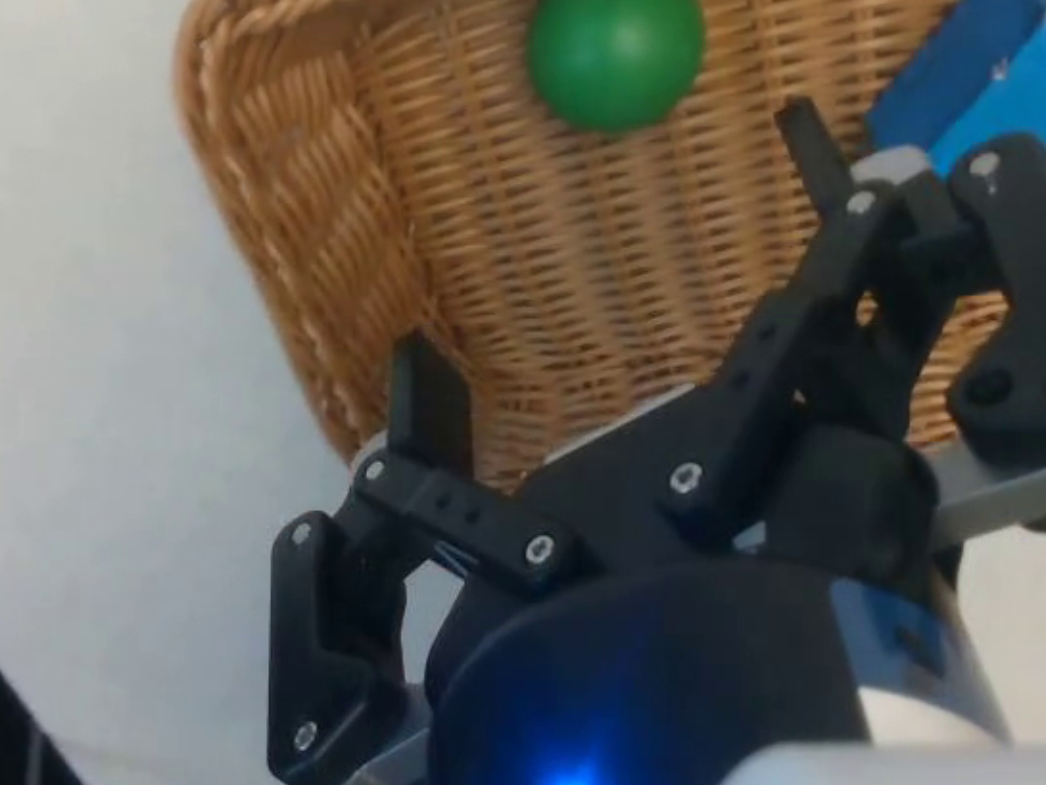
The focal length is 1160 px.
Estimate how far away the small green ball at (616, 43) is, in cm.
29.2
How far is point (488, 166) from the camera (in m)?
0.340
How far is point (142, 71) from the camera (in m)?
0.354
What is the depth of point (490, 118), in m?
0.333
